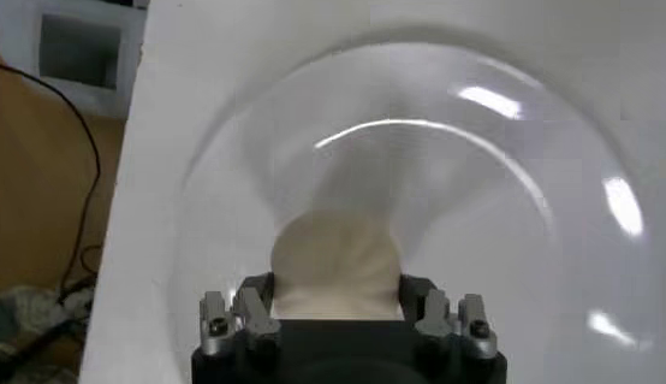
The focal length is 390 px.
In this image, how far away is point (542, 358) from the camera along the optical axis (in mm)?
281

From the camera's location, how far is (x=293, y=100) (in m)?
0.25

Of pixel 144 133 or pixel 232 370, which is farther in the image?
pixel 144 133

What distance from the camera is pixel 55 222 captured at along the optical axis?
1.00 metres

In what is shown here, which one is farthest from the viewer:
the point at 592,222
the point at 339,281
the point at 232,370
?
the point at 592,222

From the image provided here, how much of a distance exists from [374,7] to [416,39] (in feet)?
0.12

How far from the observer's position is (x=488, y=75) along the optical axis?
248mm

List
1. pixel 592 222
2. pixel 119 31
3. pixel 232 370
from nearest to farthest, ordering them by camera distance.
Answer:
1. pixel 232 370
2. pixel 592 222
3. pixel 119 31

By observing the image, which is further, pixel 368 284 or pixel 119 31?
pixel 119 31

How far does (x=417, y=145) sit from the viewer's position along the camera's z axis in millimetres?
268

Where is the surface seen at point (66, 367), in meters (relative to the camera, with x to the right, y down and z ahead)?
(-0.660, 0.435, 0.942)

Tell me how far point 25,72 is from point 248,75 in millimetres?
783

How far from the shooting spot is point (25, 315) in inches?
35.83

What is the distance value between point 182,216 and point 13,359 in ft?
2.01

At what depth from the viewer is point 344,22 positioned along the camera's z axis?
0.27 meters

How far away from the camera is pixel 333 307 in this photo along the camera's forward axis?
21.5 cm

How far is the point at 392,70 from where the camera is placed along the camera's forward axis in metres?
0.25

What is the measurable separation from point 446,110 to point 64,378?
1116mm

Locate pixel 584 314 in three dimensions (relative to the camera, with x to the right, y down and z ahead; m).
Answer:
(0.173, 0.084, 0.276)

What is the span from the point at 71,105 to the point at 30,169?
330mm

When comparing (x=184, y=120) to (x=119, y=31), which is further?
(x=119, y=31)

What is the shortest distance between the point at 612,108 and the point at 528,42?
2.85 inches

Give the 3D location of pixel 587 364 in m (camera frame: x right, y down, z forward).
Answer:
(0.176, 0.119, 0.279)
